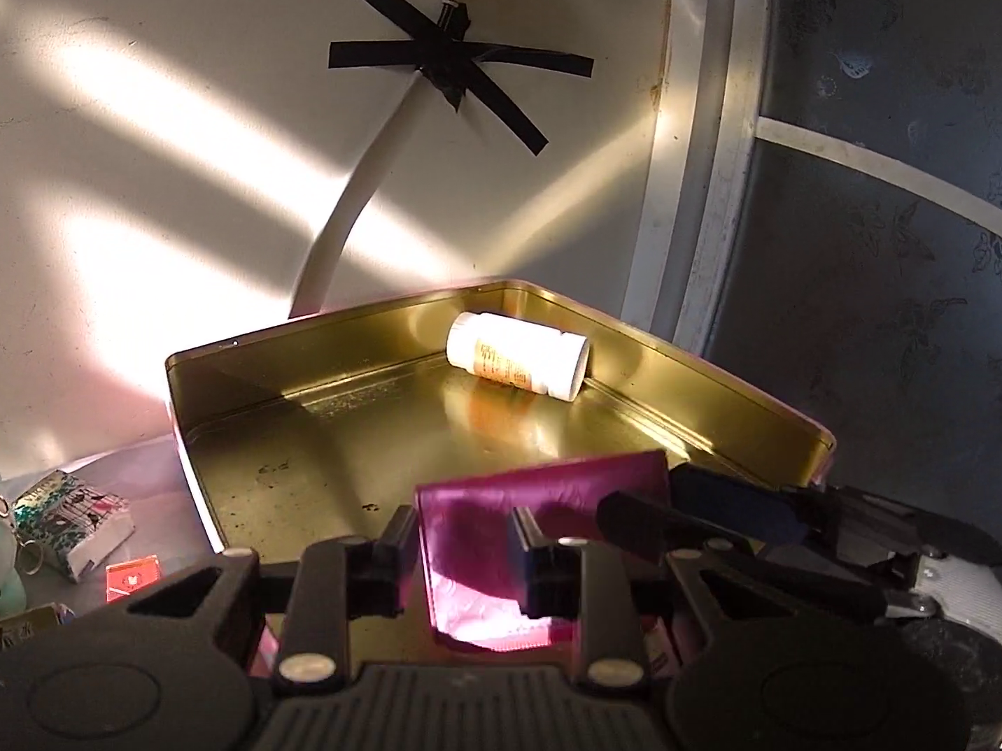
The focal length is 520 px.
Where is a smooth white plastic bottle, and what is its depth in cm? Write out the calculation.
Location: (518, 353)
Edge pixels: (508, 384), (525, 321)
Apparent span = √((525 - 508)² + (384 - 321)²) = 65 px
Physical span ≈ 4.9 cm
Distance from the camera = focal length · physical span / apparent span = 520 · 4.9 / 65 = 39.2 cm
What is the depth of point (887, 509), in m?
0.141
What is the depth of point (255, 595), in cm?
8.6
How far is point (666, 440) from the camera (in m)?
0.356
